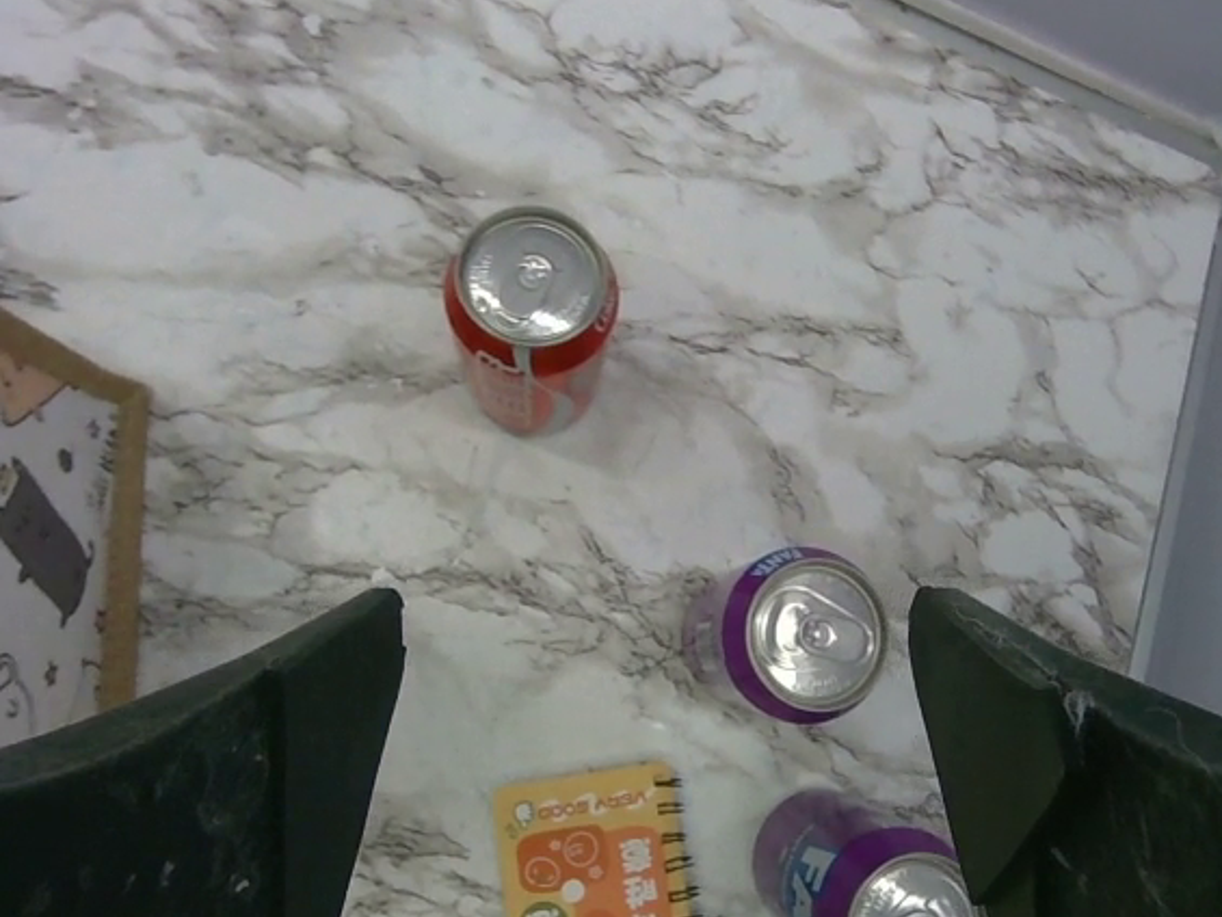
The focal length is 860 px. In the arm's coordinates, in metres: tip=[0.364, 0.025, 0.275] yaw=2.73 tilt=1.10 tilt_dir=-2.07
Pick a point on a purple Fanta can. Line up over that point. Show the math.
Purple Fanta can: pixel (868, 892)
Going straight down, the gripper lands at: (576, 650)
Gap right in the picture: about 0.095 m
Gap up in the picture: about -0.085 m
Picture right, in the arm's axes = (cos(yaw), sin(yaw)) = (cos(2.73), sin(2.73)) = (-0.916, 0.400)
Picture up, in the arm's axes = (-sin(yaw), cos(yaw)) = (-0.400, -0.916)
Move = gap right * picture right + gap up * picture up = 0.095 * (-0.916, 0.400) + (-0.085) * (-0.400, -0.916) = (-0.053, 0.116) m
New position = tip + move = (0.364, 0.025) + (-0.053, 0.116) = (0.311, 0.141) m
Length of the move = sqrt((-0.053)^2 + 0.116^2) = 0.128 m
Lined up before moving (within 0.02 m)? 0.128 >= 0.02, so no
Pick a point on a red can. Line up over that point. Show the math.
Red can: pixel (530, 293)
Going straight down, the gripper lands at: (576, 650)
Gap right in the picture: about -0.025 m
Gap up in the picture: about 0.122 m
Picture right, in the arm's axes = (cos(yaw), sin(yaw)) = (cos(2.73), sin(2.73)) = (-0.916, 0.400)
Picture up, in the arm's axes = (-sin(yaw), cos(yaw)) = (-0.400, -0.916)
Move = gap right * picture right + gap up * picture up = -0.025 * (-0.916, 0.400) + 0.122 * (-0.400, -0.916) = (-0.026, -0.122) m
New position = tip + move = (0.364, 0.025) + (-0.026, -0.122) = (0.338, -0.097) m
Length of the move = sqrt((-0.026)^2 + (-0.122)^2) = 0.125 m
Lined up before moving (within 0.02 m)? 0.125 >= 0.02, so no
